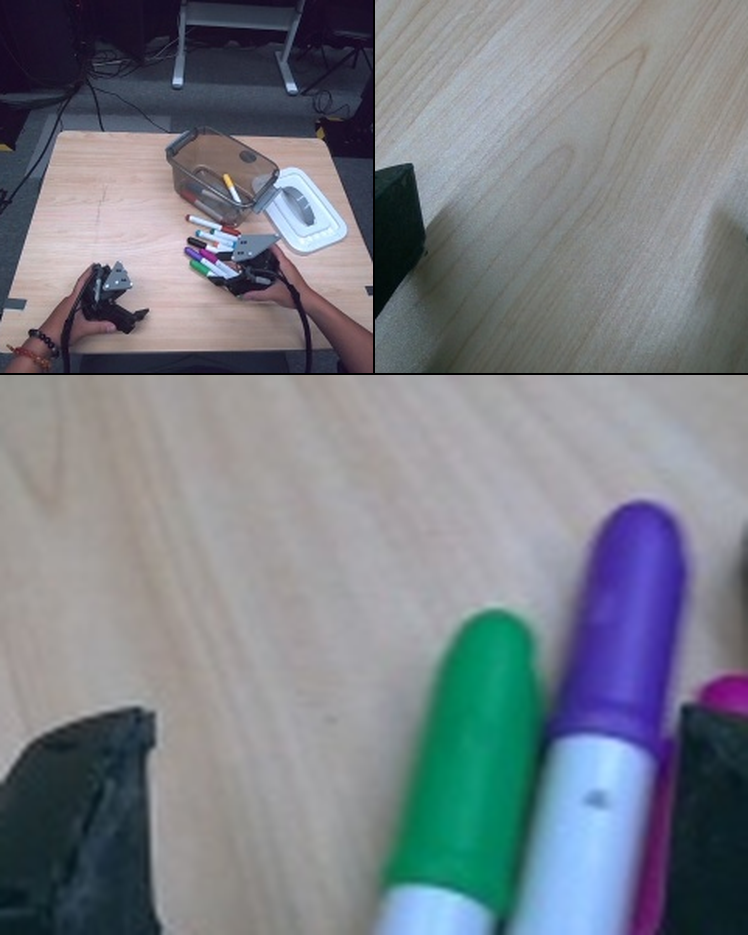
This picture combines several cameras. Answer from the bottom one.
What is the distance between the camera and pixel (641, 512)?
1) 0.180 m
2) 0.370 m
1
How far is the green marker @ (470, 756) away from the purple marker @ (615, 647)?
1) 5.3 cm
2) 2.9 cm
2
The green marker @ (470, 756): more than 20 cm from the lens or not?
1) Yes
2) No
2
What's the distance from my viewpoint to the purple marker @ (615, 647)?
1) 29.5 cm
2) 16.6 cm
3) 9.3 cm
2
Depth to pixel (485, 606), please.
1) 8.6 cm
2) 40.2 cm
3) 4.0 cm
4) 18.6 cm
4
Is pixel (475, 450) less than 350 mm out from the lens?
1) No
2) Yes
2
